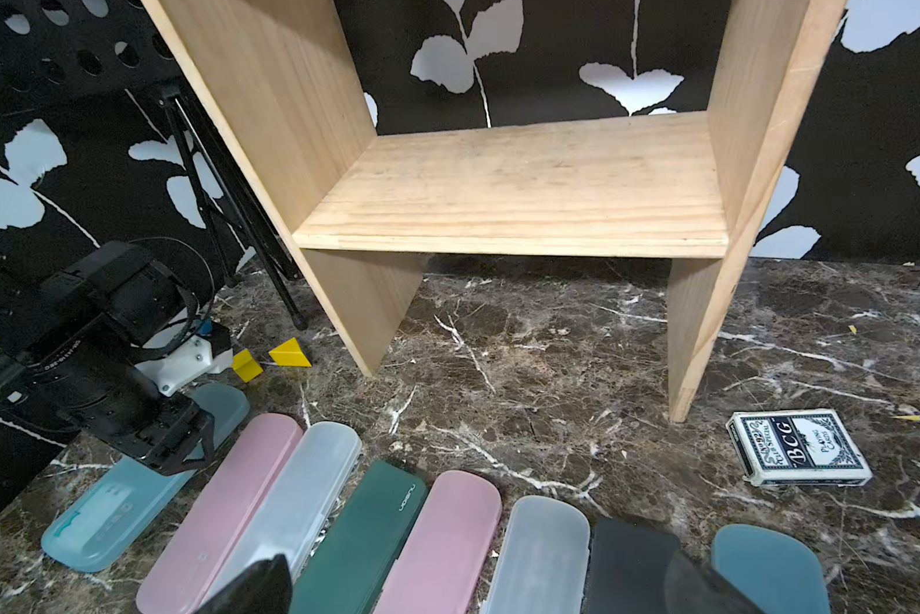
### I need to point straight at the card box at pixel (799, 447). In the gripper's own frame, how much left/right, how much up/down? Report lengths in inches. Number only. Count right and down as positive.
11.8, 5.9

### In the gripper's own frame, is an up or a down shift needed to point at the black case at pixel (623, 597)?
down

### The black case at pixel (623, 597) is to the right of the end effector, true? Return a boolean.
True

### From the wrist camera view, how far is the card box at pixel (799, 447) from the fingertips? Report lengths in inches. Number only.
16.0

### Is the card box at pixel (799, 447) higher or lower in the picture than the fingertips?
Higher

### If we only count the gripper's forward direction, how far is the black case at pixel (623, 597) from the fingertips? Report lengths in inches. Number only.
5.4

